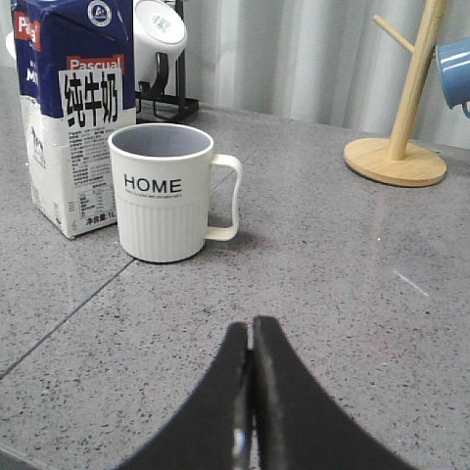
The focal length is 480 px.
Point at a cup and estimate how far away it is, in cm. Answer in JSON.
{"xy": [162, 162], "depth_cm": 35.1}
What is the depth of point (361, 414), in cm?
28.6
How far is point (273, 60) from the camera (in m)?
0.805
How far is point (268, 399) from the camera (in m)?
0.081
